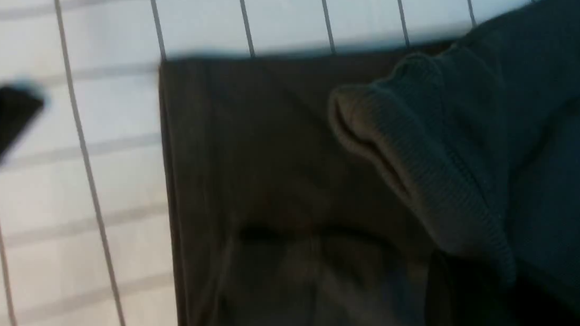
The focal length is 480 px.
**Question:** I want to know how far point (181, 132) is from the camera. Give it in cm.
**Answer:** 24.5 cm

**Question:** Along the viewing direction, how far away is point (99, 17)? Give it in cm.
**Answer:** 23.6 cm

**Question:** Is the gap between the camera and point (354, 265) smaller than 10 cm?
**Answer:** no

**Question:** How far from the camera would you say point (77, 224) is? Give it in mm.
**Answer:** 238 mm

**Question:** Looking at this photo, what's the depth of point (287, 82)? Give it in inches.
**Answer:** 10.1 in

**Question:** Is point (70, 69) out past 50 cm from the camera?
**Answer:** no

